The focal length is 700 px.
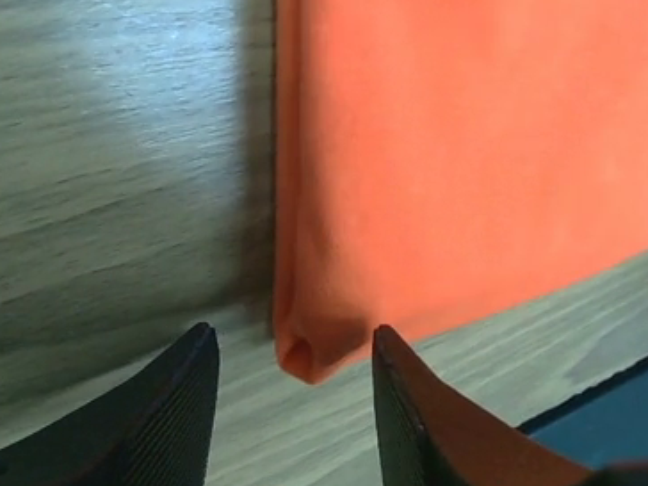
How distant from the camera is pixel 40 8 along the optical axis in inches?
4.30

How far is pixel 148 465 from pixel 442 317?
4.11 inches

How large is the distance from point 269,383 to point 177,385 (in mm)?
72

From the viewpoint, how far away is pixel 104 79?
0.120 meters

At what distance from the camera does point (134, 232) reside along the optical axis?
0.136m

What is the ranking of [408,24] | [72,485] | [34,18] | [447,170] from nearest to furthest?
1. [72,485]
2. [34,18]
3. [408,24]
4. [447,170]

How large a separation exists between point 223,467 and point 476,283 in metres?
0.082

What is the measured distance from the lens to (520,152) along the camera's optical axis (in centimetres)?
16.8

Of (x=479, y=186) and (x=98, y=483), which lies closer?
(x=98, y=483)

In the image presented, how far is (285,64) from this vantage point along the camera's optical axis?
0.134m

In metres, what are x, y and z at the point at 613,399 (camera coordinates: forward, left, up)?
(0.300, -0.125, -0.068)

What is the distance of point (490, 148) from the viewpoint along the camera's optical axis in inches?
6.35

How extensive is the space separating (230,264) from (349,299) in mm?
27

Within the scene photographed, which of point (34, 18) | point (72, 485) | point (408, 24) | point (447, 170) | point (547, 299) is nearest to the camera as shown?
point (72, 485)

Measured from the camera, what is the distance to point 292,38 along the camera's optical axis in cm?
13.1

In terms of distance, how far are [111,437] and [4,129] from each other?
0.058 m

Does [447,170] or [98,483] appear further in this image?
[447,170]

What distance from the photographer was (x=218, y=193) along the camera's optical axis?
0.470 feet

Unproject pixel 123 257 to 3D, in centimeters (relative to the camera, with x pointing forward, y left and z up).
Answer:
(13.8, 4.0, -0.3)

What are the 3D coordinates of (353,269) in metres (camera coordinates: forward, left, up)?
(0.150, -0.006, -0.006)

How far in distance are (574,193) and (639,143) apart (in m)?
0.027

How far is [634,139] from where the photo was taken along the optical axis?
0.194m

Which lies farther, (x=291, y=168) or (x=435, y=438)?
(x=291, y=168)
